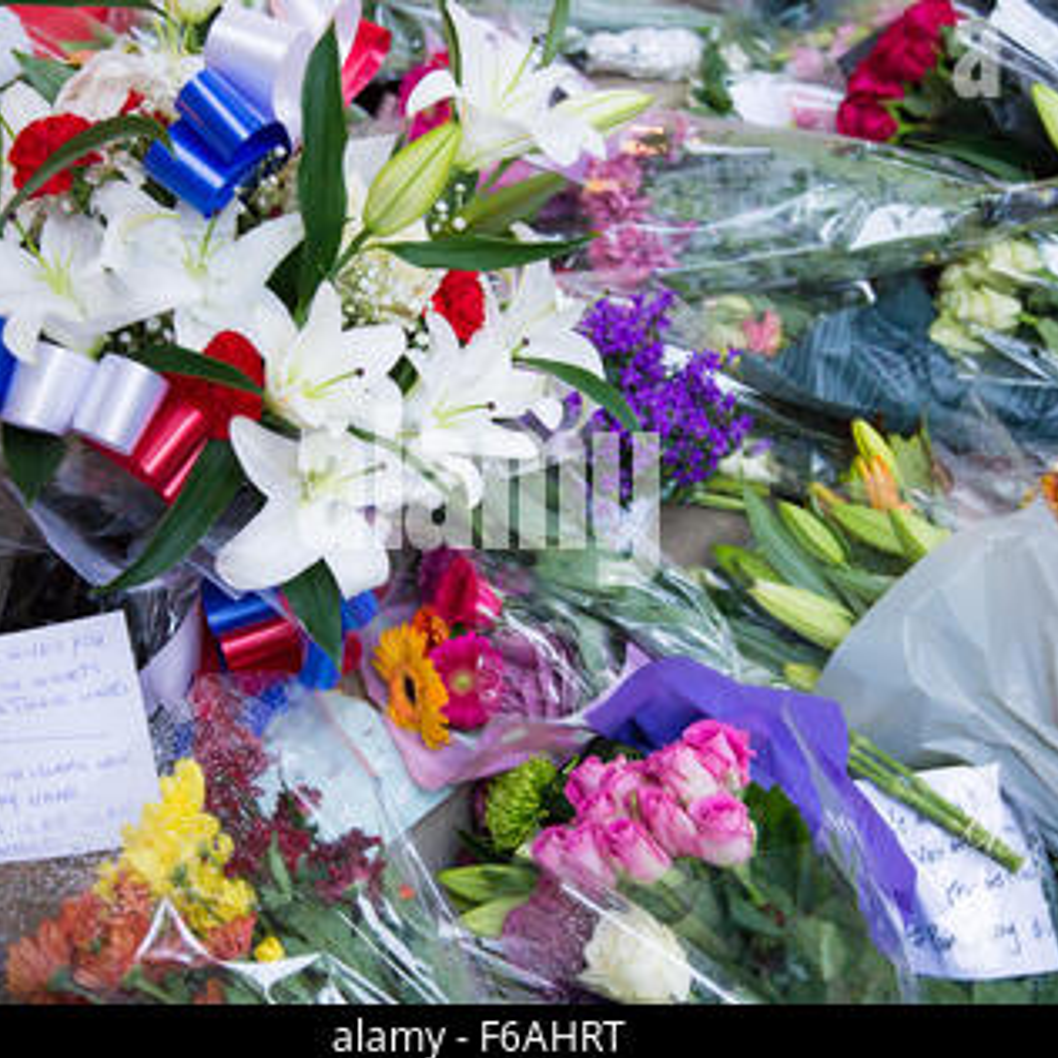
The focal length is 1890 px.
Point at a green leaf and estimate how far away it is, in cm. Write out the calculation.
Location: (323, 165)
Opposite edges: (309, 299), (329, 31)
Span in pixels = √((329 - 309)² + (299 - 31)²) = 269 px
Physical span ≈ 13.9 cm
Depth = focal length · physical span / span in pixels = 1890 · 13.9 / 269 = 97.7 cm
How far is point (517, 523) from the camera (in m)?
1.227
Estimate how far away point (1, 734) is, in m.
1.055
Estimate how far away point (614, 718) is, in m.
1.133
